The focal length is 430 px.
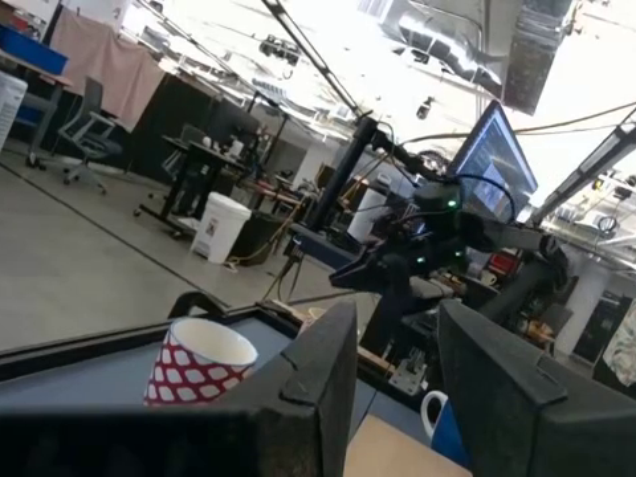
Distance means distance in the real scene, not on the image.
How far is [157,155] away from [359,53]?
2324 mm

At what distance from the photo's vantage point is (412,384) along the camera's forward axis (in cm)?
76.9

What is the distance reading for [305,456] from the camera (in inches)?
2.00

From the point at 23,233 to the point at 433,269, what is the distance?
2806mm

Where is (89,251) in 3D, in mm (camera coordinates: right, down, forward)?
(-1443, 81, 2861)

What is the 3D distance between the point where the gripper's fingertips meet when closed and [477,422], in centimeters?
3.5

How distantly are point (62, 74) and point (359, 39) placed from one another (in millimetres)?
2622

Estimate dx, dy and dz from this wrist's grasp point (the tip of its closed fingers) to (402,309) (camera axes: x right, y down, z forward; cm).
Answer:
(20.0, 16.6, 100.0)

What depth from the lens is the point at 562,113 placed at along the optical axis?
3643 mm

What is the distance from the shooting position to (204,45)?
502.8cm

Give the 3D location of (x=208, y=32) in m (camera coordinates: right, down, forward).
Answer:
(-1.236, -2.351, 5.036)

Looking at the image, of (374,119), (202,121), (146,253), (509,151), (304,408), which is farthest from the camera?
(202,121)

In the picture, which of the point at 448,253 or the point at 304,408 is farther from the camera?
the point at 448,253

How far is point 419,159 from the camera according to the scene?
4.327ft

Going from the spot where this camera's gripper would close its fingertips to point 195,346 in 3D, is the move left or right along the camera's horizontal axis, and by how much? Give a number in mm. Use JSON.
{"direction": "left", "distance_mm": 126}

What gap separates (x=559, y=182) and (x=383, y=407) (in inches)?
149.89

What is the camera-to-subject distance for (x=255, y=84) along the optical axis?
16.682 ft

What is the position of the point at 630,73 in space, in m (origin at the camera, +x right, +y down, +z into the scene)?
(2.270, -1.205, 2.905)

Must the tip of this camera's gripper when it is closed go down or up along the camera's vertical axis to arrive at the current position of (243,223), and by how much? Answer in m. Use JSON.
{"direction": "up", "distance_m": 0.145}

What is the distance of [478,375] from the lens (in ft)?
0.25

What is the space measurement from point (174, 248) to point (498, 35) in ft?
9.58

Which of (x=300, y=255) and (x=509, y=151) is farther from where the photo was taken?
(x=300, y=255)

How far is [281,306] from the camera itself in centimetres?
91.0

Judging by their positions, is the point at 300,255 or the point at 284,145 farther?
the point at 284,145

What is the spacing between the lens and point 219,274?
3.43 metres

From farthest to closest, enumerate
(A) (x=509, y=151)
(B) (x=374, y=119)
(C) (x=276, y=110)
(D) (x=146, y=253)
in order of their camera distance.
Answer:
(C) (x=276, y=110) > (D) (x=146, y=253) > (B) (x=374, y=119) > (A) (x=509, y=151)

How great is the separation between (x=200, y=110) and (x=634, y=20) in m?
3.57
